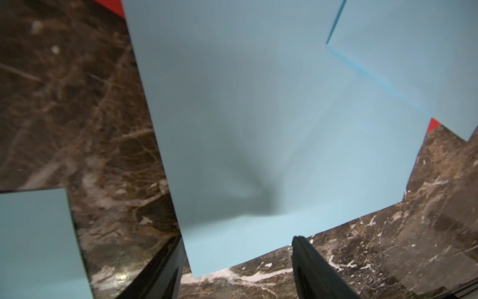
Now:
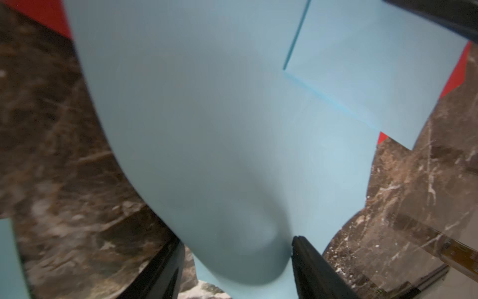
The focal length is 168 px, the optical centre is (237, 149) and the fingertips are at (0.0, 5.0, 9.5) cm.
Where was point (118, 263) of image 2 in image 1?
[155, 238]
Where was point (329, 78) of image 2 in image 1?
[378, 56]
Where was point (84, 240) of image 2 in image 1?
[126, 214]
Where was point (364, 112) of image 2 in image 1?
[416, 95]
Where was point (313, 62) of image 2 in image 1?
[359, 38]
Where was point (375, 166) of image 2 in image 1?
[420, 158]
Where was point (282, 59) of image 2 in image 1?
[325, 33]
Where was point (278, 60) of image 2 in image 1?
[320, 36]
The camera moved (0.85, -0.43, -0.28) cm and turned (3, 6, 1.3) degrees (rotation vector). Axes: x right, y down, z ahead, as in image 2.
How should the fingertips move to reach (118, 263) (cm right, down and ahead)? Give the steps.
In image 1: (155, 238)
Lens distortion: small
Without the rotation = (155, 238) rotated by (-3, -6, -1.3) degrees = (131, 258)
Parallax in x = 131 − 118 = 13 px
Pixels from centre = 131 − 237 = -106 px
Depth = (focal length × move right − pixels from centre × move ahead) / parallax = (168 × 0.85 − (-106) × (-0.28)) / 13 = (142.8 − 29.68) / 13 = 113.12 / 13 = 8.7 cm
Right of the camera ≈ -6.2 cm
Down from the camera ≈ 5.6 cm
From the fingertips = (right, down, depth) − fingertips = (-6.2, 5.6, 8.7) − (0.0, 5.0, 9.5) = (-6.2, 0.6, -0.8) cm
Is that point where the fingertips would close? no
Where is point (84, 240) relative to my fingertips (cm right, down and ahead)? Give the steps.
In image 1: (126, 214)
Lens distortion: small
Without the rotation = (126, 214) rotated by (-3, -6, -1.3) degrees = (97, 233)
Parallax in x = 97 − 84 = 13 px
Pixels from centre = 97 − 237 = -140 px
Depth = (focal length × move right − pixels from centre × move ahead) / parallax = (168 × 0.85 − (-140) × (-0.28)) / 13 = (142.8 − 39.2) / 13 = 103.6 / 13 = 8.0 cm
Right of the camera ≈ -7.3 cm
Down from the camera ≈ 4.1 cm
From the fingertips = (right, down, depth) − fingertips = (-7.3, 4.1, 8.0) − (0.0, 5.0, 9.5) = (-7.3, -0.9, -1.5) cm
Is that point where the fingertips would close? no
